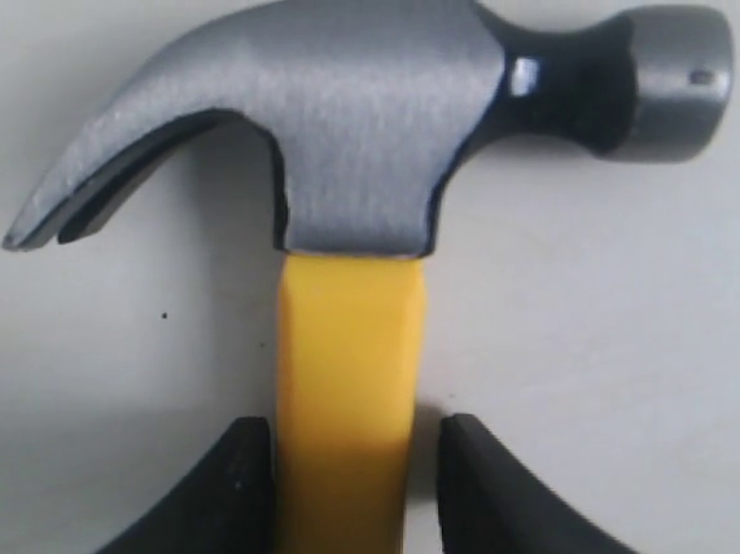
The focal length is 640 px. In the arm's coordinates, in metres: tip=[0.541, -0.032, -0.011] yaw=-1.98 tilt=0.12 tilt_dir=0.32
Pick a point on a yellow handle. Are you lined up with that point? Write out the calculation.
Yellow handle: at (349, 311)
Going straight down, the gripper lands at: (357, 465)
Gap right in the picture: about -0.002 m
Gap up in the picture: about 0.034 m
Picture right, in the arm's axes = (cos(yaw), sin(yaw)) = (cos(-1.98), sin(-1.98)) = (-0.398, -0.917)
Picture up, in the arm's axes = (-sin(yaw), cos(yaw)) = (0.917, -0.398)
Move = gap right * picture right + gap up * picture up = -0.002 * (-0.398, -0.917) + 0.034 * (0.917, -0.398) = (0.032, -0.012) m
Target = tip + move = (0.541, -0.032) + (0.032, -0.012) = (0.573, -0.044) m
Distance to move = sqrt(0.032^2 + (-0.012)^2) = 0.034 m
Lined up (within 0.02 m)? 0.034 >= 0.02, so no
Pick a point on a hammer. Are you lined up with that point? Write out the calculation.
Hammer: at (372, 96)
Going straight down, the gripper lands at: (357, 465)
Gap right in the picture: about 0.001 m
Gap up in the picture: about 0.066 m
Picture right, in the arm's axes = (cos(yaw), sin(yaw)) = (cos(-1.98), sin(-1.98)) = (-0.398, -0.917)
Picture up, in the arm's axes = (-sin(yaw), cos(yaw)) = (0.917, -0.398)
Move = gap right * picture right + gap up * picture up = 0.001 * (-0.398, -0.917) + 0.066 * (0.917, -0.398) = (0.060, -0.027) m
Target = tip + move = (0.541, -0.032) + (0.060, -0.027) = (0.601, -0.059) m
Distance to move = sqrt(0.060^2 + (-0.027)^2) = 0.066 m
Lined up (within 0.02 m)? 0.066 >= 0.02, so no
